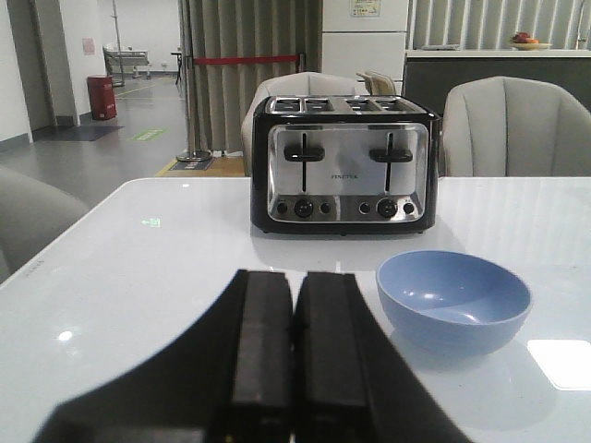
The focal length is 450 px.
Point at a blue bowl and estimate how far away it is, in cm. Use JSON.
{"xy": [454, 304], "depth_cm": 46.3}
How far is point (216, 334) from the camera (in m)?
0.083
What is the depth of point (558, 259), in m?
0.586
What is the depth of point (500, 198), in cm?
81.7
